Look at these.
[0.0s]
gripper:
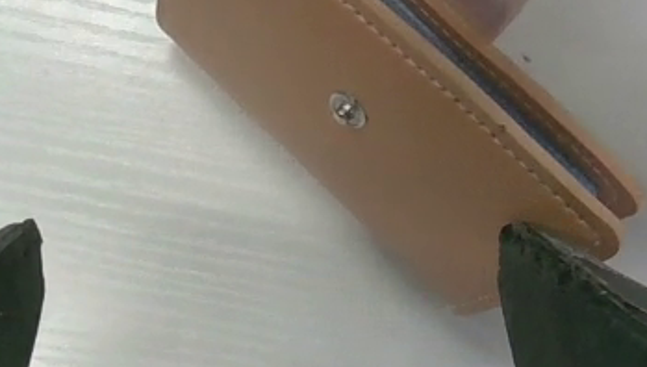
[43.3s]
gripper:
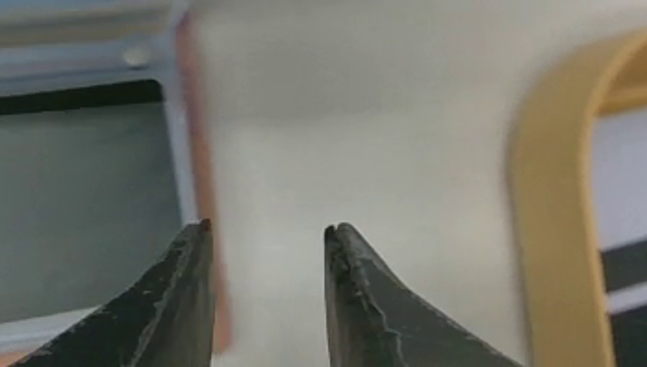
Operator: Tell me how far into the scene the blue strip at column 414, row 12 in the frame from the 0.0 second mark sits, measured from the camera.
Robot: ~13.9 centimeters
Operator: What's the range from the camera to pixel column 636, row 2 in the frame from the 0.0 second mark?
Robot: ~22.9 centimeters
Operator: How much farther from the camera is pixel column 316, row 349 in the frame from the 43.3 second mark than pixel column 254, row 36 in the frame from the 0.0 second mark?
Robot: 6.0 centimeters
